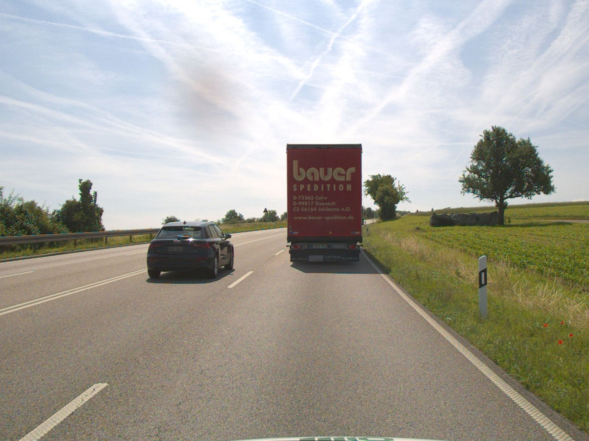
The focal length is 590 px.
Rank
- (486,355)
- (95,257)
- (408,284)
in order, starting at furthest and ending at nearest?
(95,257) > (408,284) > (486,355)

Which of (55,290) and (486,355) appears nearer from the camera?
(486,355)

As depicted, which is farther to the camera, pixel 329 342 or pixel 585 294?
pixel 585 294

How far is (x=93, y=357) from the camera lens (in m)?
6.76

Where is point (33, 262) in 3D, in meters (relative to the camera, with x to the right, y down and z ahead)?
(-9.58, 1.47, 22.18)

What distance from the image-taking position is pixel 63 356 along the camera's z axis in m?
6.75

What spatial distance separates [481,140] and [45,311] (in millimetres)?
72274

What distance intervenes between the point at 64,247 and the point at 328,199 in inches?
733

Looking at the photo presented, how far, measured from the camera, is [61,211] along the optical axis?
3592 centimetres

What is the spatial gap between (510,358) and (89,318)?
20.6 feet

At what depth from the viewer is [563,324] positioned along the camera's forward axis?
9068 mm

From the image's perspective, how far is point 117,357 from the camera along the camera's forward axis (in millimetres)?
6723

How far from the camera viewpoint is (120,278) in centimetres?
1542

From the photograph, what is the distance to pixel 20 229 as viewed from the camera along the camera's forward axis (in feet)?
95.2

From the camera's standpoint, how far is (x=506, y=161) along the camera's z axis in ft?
235

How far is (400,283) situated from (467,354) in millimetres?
7508

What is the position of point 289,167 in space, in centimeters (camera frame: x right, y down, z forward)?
(-17, -169, 1975)

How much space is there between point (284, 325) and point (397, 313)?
214 cm

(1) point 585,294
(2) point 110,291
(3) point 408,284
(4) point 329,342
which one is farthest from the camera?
(1) point 585,294

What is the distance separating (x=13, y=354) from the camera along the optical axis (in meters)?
6.85

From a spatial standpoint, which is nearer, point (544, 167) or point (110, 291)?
point (110, 291)

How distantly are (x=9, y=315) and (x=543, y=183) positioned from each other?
7096 cm

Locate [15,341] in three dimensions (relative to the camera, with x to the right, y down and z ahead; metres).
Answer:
(-3.52, 1.47, 7.65)
